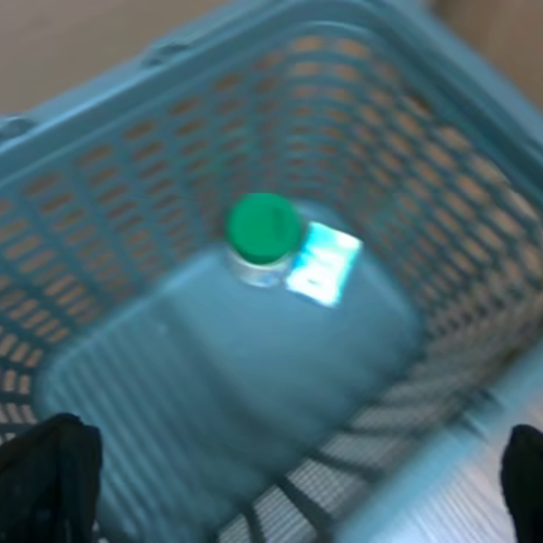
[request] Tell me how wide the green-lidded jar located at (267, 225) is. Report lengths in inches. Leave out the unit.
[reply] 2.8
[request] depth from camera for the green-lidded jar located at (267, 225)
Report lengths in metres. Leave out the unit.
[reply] 0.460
